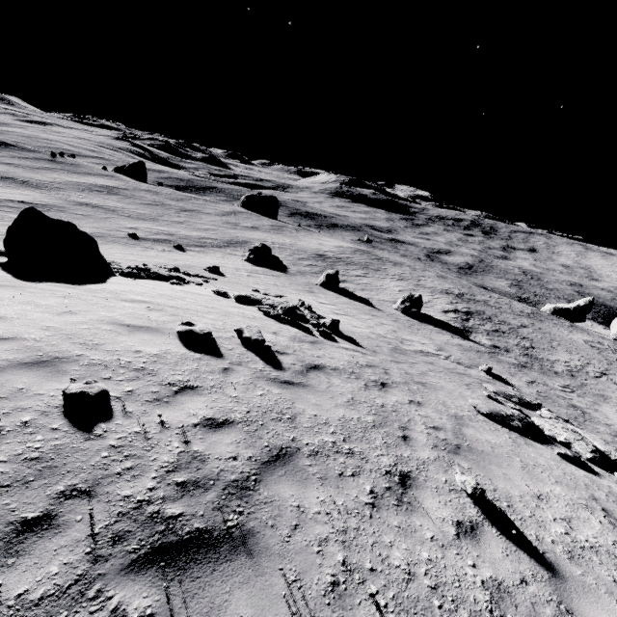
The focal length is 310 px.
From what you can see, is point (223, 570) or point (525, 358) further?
point (525, 358)

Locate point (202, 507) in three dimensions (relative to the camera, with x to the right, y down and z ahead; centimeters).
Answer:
(-120, 226, 350)

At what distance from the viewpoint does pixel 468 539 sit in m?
4.40

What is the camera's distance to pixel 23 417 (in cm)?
383

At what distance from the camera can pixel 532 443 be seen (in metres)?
8.55

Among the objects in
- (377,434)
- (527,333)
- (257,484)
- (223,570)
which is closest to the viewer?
(223,570)

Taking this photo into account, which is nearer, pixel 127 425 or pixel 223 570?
pixel 223 570

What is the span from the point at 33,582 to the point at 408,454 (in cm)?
548

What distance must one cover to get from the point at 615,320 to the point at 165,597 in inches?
2714

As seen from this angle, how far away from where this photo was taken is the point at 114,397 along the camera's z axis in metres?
4.74

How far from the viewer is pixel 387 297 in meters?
35.4

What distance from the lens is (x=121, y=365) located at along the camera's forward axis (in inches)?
223

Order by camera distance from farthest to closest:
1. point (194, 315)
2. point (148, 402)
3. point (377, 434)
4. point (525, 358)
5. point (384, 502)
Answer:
point (525, 358) > point (194, 315) > point (377, 434) > point (148, 402) > point (384, 502)

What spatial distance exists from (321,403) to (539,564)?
412 cm

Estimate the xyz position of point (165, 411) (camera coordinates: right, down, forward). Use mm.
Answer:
(-2235, 1603, 4816)

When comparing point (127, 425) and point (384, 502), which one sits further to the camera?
point (384, 502)

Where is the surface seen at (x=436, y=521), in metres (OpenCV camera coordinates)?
(1.88, 3.13, 4.55)

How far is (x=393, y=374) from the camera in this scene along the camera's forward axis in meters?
10.8

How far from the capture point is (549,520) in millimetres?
5387

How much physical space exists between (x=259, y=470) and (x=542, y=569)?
4162mm

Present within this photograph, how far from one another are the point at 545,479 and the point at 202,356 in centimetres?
804

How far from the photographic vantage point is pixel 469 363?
752 inches

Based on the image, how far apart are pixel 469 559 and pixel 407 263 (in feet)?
213
